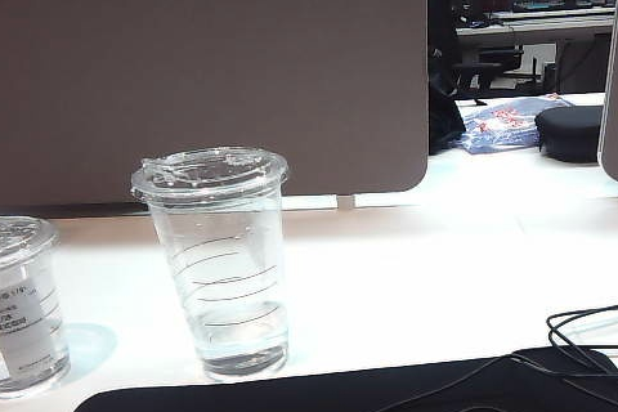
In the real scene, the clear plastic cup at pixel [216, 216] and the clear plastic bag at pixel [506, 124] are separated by 70.2 cm, point to point.
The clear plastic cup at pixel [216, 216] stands 14.9 cm high.
